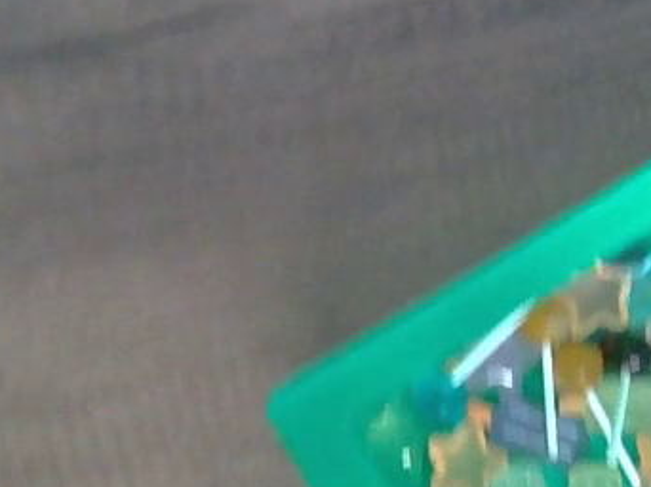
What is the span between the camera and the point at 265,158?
0.209 metres

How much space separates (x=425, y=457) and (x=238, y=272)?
0.068m

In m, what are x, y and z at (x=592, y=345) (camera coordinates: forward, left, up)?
(0.189, -0.071, -0.027)

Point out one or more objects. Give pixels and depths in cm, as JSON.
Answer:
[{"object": "green bin", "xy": [343, 449], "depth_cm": 12.0}]

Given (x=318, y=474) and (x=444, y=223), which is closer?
(x=318, y=474)

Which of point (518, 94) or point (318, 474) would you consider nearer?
point (318, 474)

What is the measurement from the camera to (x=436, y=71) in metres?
0.217

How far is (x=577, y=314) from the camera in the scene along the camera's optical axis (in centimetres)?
18.9

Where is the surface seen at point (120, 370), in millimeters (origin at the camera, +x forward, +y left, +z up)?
(195, 51, -32)

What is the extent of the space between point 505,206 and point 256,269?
0.071 metres

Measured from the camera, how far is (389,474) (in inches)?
7.30

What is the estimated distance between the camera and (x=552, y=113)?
21.6cm

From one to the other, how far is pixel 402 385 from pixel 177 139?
112mm

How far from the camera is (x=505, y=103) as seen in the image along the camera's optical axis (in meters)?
0.215

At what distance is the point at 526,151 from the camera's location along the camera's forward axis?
21.3 cm

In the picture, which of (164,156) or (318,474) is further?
(164,156)

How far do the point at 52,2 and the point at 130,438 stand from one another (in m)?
0.116

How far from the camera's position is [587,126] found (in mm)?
215
